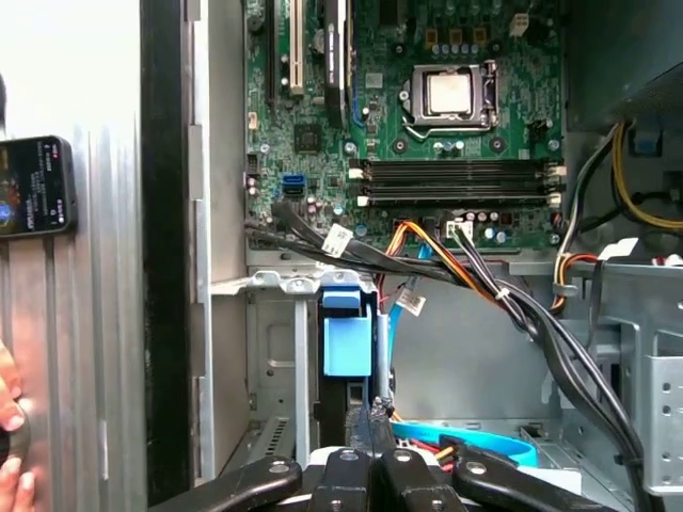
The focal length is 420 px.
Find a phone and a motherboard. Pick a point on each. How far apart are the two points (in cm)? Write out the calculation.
Phone: pixel (37, 187), depth ≈ 33.8 cm
Motherboard: pixel (428, 139), depth ≈ 32.6 cm
Gap across the image ≈ 31.5 cm
Depth gap = 33.8 − 32.6 = 1.2 cm
Straight-line distance = √(gap across the image² + depth gap²) = √(31.5² + 1.2²) = 31.5 cm
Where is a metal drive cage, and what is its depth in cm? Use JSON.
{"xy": [302, 368], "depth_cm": 19.2}
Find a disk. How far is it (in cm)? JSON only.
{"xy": [347, 341], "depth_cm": 18.9}
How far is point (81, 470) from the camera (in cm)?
35.7
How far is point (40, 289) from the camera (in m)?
0.352
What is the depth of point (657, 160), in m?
0.332
